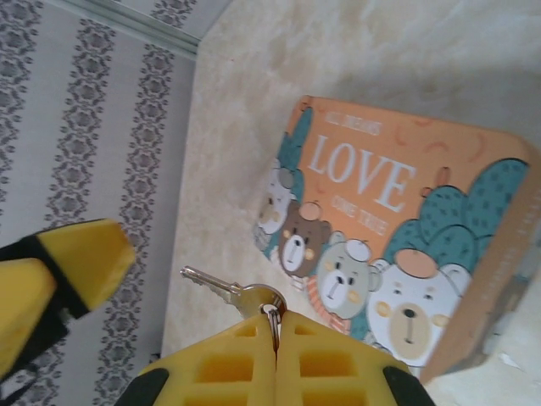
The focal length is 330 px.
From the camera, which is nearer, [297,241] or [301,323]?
[301,323]

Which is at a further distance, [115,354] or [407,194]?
[115,354]

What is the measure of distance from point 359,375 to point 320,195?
0.167 meters

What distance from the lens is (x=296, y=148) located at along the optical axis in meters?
0.254

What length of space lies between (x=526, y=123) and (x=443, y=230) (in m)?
0.101

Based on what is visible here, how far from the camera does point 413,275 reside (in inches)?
6.23

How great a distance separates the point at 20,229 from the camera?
618 mm

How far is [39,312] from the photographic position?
0.465 ft

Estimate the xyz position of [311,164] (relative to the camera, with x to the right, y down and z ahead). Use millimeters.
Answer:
(29, -27, 236)

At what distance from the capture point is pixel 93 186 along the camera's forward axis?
693 millimetres

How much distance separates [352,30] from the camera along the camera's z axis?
0.330 m

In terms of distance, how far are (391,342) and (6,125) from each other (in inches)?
29.51

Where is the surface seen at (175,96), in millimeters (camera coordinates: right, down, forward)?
(-228, -257, 804)

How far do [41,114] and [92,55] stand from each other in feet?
0.551

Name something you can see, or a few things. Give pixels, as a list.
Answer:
- small silver metal key [230,290]

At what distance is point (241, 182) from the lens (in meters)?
0.482

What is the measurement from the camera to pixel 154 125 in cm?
77.3

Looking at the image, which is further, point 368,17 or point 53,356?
point 53,356
